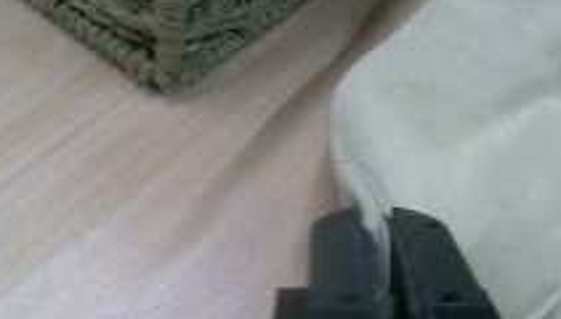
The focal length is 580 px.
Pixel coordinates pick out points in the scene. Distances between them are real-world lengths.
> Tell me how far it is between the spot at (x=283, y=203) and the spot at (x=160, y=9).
5.1 cm
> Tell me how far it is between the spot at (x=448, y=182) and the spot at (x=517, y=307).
3.2 cm
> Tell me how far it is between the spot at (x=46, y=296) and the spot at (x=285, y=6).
10.5 cm
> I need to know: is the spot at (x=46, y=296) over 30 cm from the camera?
No
